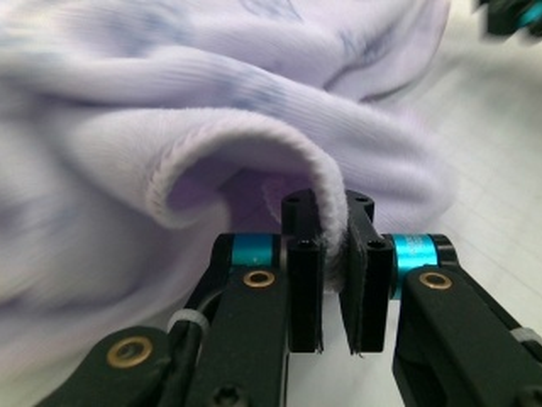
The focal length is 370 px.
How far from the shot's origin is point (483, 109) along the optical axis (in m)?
0.24

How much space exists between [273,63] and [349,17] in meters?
0.05

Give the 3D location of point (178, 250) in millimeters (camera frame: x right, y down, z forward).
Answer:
(-30, 15, 121)

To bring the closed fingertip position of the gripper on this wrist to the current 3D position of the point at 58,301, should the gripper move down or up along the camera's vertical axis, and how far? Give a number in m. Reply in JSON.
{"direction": "down", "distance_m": 0.019}

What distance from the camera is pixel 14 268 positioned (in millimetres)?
100

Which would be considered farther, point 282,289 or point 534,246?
point 534,246

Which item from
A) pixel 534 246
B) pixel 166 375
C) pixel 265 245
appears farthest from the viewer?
pixel 534 246

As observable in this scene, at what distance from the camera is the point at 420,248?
0.08m

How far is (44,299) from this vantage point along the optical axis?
0.10 metres

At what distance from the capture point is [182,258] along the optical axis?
12.2cm

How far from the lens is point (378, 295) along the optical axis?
3.14 inches

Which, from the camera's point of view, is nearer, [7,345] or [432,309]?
[432,309]

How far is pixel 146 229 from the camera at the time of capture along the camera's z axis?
11.5 cm

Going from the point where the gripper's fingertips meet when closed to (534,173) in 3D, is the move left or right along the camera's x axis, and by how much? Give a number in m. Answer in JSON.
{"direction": "right", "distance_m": 0.140}

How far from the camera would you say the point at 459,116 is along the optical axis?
22.8 centimetres

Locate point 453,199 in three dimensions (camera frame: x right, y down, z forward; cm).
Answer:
(9.3, -0.2, 18.3)

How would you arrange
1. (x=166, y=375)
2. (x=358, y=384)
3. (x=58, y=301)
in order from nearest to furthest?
(x=166, y=375)
(x=58, y=301)
(x=358, y=384)

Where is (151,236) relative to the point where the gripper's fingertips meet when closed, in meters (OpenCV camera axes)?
(-0.052, 0.003, 0.004)

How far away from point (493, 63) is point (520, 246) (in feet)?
0.57

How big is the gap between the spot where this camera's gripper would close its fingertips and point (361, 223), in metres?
0.03

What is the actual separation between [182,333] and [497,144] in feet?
0.74

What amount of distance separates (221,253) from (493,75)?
0.28 metres

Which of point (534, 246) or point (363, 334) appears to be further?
point (534, 246)

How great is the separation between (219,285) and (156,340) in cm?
1.8

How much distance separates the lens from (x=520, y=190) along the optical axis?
0.20 m

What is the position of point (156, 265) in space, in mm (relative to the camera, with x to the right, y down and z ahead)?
(-36, 20, 119)

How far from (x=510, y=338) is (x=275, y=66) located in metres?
0.14
